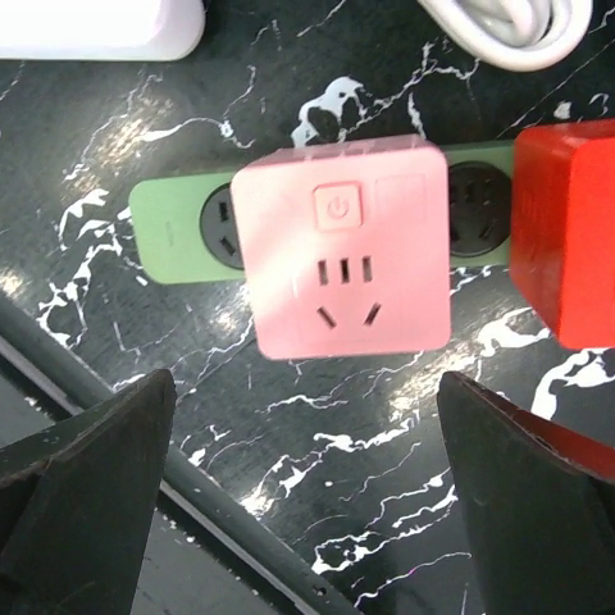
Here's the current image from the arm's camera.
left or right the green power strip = left
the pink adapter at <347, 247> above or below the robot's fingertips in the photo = above
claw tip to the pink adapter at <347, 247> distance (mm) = 40
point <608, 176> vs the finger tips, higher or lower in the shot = higher
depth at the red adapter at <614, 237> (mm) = 132
